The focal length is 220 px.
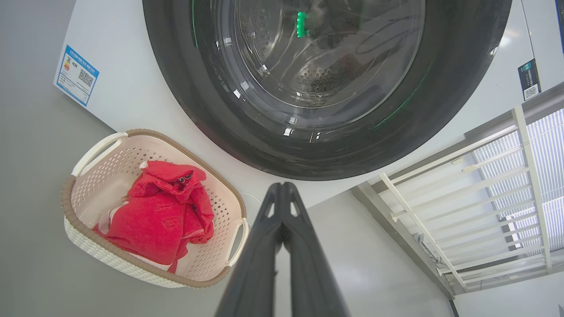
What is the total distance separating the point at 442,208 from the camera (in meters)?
1.72

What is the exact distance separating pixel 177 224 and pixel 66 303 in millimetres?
203

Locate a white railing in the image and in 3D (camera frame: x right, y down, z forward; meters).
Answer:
[476,193], at (1.482, 0.195, 1.587)

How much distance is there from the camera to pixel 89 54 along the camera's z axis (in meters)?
0.39

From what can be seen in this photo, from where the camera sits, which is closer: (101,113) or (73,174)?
(73,174)

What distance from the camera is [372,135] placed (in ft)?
1.30

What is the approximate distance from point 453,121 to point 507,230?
2.19m

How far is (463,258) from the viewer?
200.1 centimetres

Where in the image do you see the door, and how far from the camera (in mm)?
(440,110), 343 mm

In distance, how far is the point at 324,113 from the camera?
17.13 inches

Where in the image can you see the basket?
[88, 206]

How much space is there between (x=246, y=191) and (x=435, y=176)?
1.58 m

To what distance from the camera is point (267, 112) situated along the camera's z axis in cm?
45.6

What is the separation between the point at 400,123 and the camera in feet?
1.22

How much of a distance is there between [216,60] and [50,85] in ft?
1.31

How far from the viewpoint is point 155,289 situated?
0.43 m

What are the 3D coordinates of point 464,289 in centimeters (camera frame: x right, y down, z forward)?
(190.3, 127.2, 215.0)

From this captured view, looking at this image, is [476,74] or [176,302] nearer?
[476,74]

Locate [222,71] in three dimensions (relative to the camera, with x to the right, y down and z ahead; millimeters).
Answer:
(-117, -189, 409)
